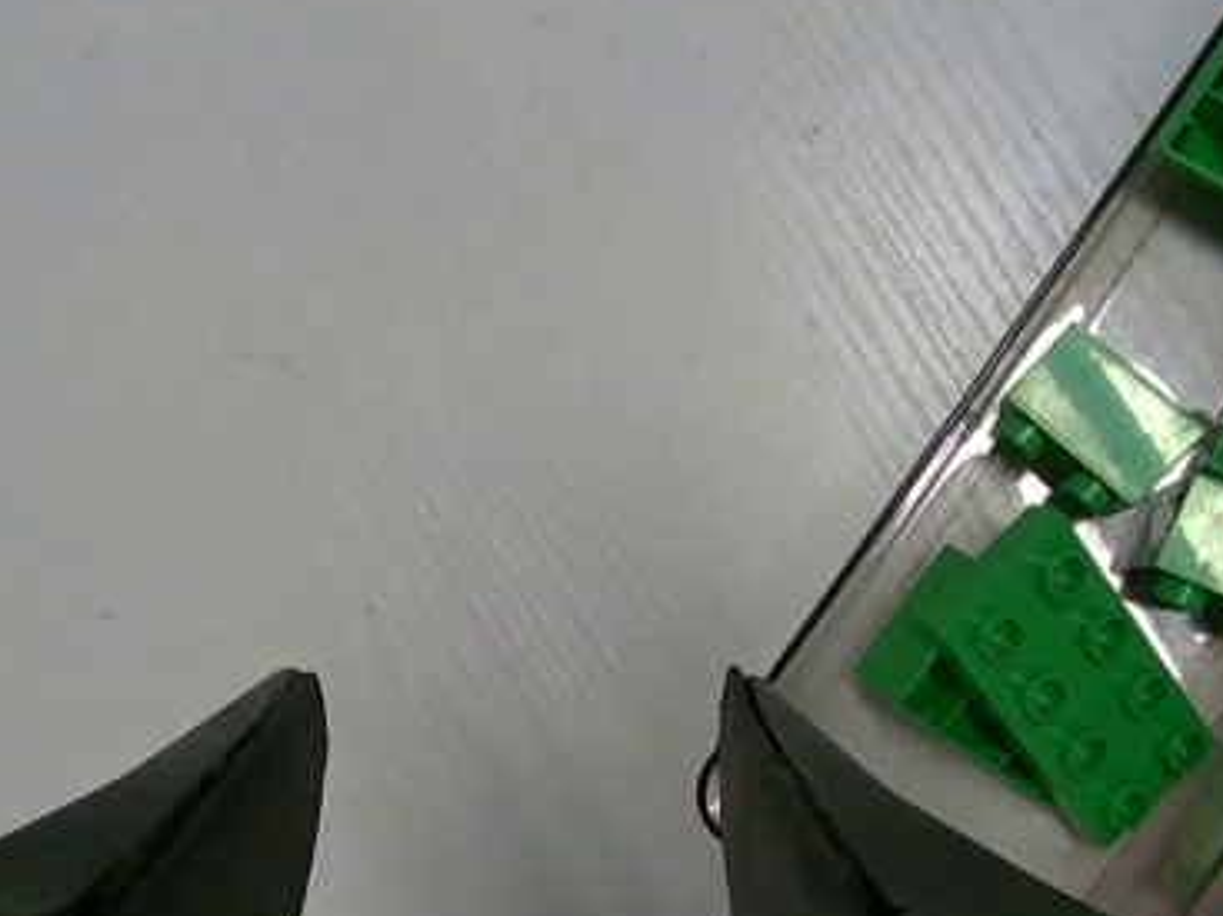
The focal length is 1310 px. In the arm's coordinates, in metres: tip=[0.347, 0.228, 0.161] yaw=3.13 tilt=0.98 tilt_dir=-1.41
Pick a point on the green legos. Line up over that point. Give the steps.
Green legos: pixel (1071, 634)
Going straight down, the gripper lands at: (702, 681)
Error right in the picture ≈ 0.073 m
Error up in the picture ≈ 0.010 m
Picture right, in the arm's axes = (cos(yaw), sin(yaw)) = (cos(3.13), sin(3.13)) = (-1.000, 0.012)
Picture up, in the arm's axes = (-sin(yaw), cos(yaw)) = (-0.012, -1.000)
Move = error right × picture right + error up × picture up = 0.073 × (-1.000, 0.012) + 0.010 × (-0.012, -1.000) = (-0.073, -0.009) m
Goal = tip + move = (0.347, 0.228) + (-0.073, -0.009) = (0.274, 0.219) m
Length of the move = √((-0.073)² + (-0.009)²) = 0.074 m
Lined up before the move (within 0.02 m)? 0.074 ≥ 0.02, so no
